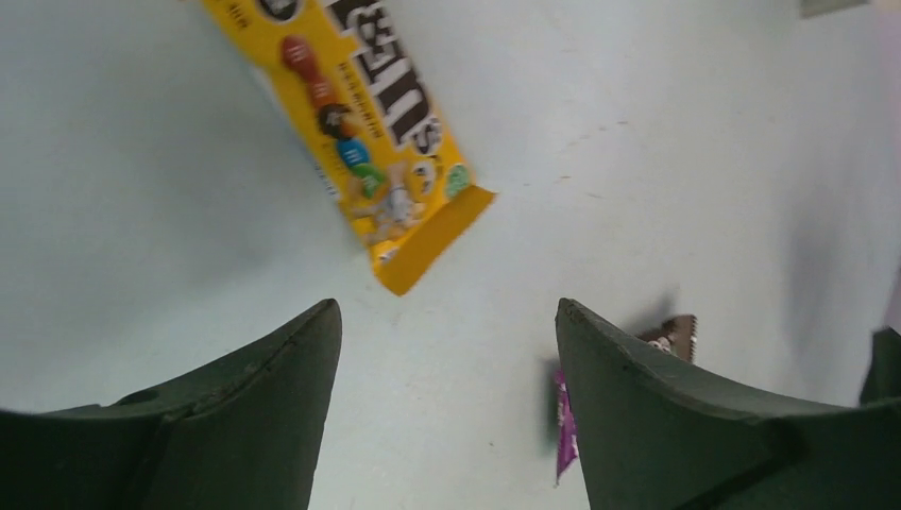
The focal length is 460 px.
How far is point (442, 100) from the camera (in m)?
0.194
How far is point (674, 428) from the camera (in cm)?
7.2
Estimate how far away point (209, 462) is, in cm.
7.0
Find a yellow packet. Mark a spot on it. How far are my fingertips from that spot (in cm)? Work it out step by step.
Where the fingertips would meet: at (448, 311), depth ≈ 14.9 cm
Yellow packet: at (323, 48), depth ≈ 13.9 cm
Forward = object depth - fingertip depth = 13.9 - 14.9 = -1.0 cm
Right of the fingertips ≈ -3.8 cm
Down from the fingertips ≈ -8.2 cm
Total distance = sqrt(forward^2 + right^2 + down^2) = sqrt((-1.0)^2 + (-3.8)^2 + (-8.2)^2) = 9.1 cm
